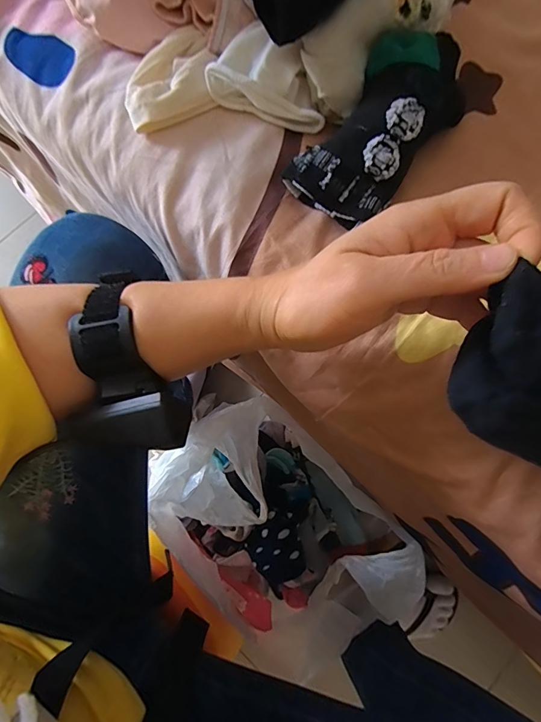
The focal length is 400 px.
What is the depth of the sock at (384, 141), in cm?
26.5
